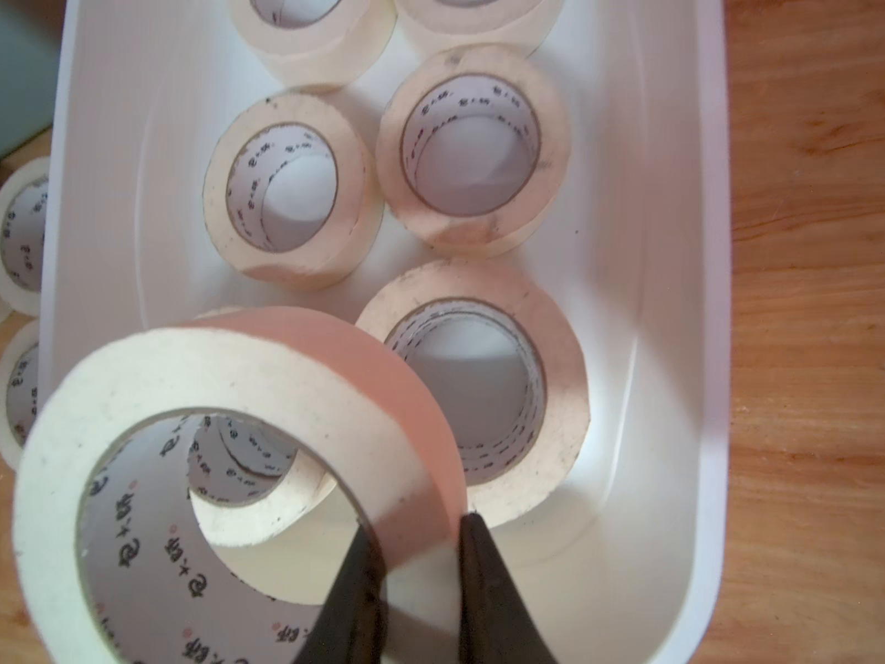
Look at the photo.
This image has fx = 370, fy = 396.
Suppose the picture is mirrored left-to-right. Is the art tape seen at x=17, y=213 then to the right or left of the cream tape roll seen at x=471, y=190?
right
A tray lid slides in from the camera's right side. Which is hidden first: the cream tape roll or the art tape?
the cream tape roll
